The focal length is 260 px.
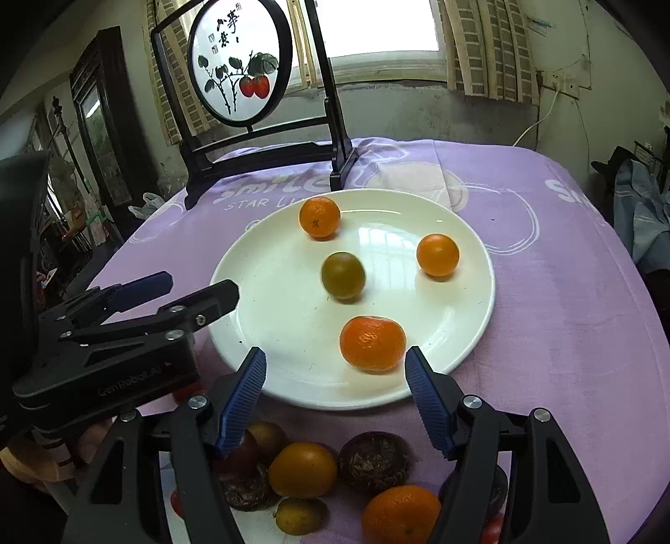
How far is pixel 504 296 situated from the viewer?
0.633 ft

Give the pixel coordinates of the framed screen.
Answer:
(241, 71)

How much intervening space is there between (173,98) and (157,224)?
28.4cm

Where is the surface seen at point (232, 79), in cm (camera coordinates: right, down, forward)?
(-18.9, -37.3, 32.9)

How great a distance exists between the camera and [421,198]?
0.880 feet

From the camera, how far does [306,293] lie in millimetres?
238

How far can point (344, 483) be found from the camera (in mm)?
126

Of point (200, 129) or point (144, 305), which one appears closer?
point (144, 305)

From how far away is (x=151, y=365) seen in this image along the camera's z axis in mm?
73

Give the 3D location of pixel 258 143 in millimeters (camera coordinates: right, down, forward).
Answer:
(-364, -667, 1046)

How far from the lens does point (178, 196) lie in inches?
20.47

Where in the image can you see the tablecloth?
(565, 293)

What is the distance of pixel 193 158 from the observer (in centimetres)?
46.4

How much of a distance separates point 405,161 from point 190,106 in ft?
3.563

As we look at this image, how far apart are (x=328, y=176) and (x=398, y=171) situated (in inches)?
4.79

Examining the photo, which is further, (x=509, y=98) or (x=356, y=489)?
(x=509, y=98)

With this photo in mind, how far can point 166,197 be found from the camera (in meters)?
1.247

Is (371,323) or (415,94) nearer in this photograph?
(371,323)

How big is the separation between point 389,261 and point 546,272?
6.56 inches
